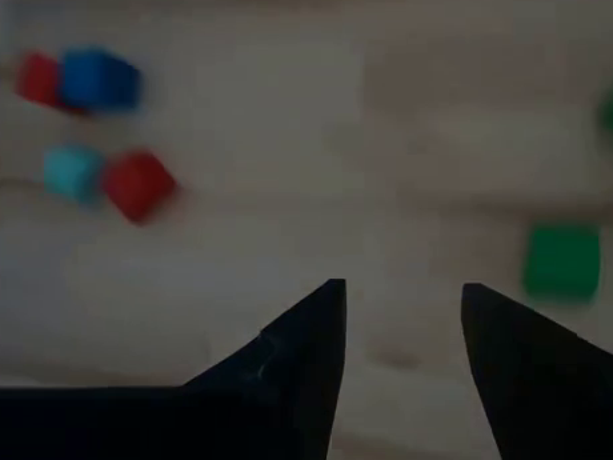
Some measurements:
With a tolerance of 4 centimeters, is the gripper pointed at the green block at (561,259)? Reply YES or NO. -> NO.
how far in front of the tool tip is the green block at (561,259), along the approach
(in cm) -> 8.8 centimeters.
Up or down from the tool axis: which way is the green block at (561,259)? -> Down.
